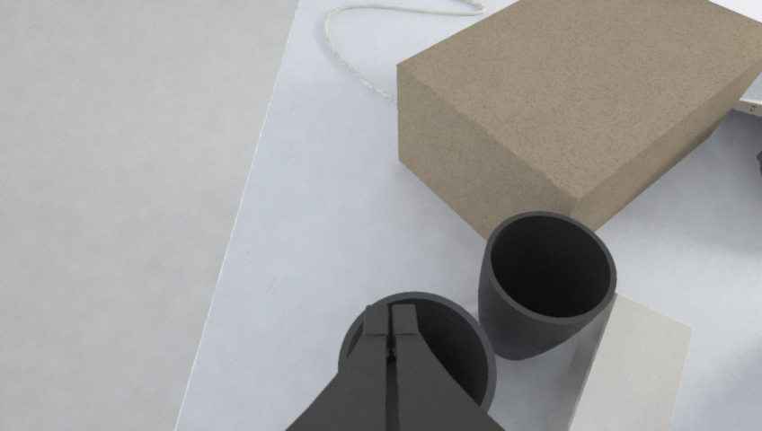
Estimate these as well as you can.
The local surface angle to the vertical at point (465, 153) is 0°.
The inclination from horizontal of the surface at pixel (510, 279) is 81°.
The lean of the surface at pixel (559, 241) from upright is 3°.
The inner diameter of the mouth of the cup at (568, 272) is 0.049 m.
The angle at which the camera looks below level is 55°.
